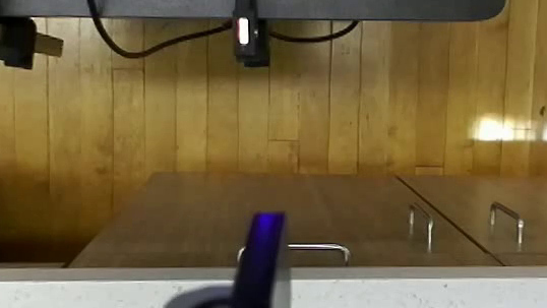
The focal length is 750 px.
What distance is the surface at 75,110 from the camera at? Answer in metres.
1.48 meters.
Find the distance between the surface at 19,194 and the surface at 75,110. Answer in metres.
0.20 meters.
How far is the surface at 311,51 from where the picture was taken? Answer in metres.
1.49 meters.
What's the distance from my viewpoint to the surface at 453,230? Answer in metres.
0.91 meters.
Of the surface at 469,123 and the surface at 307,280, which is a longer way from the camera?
The surface at 469,123.
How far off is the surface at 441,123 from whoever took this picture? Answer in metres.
1.52 meters.
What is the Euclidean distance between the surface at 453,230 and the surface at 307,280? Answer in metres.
0.39 meters.
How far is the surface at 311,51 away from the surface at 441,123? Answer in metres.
0.31 meters.
